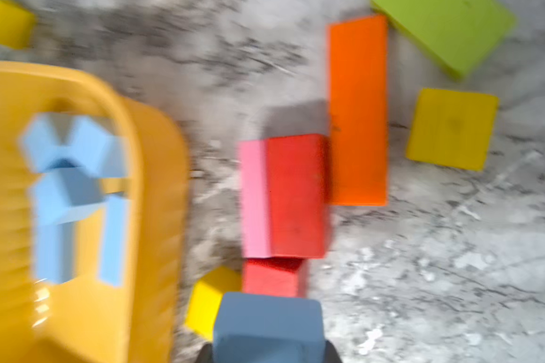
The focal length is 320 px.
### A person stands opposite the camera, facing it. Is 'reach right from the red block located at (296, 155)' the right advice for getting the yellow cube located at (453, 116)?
no

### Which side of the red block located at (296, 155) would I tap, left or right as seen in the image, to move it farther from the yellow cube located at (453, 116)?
right

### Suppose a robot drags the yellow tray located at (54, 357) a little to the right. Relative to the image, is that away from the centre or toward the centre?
toward the centre

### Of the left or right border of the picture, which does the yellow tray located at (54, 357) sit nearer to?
left

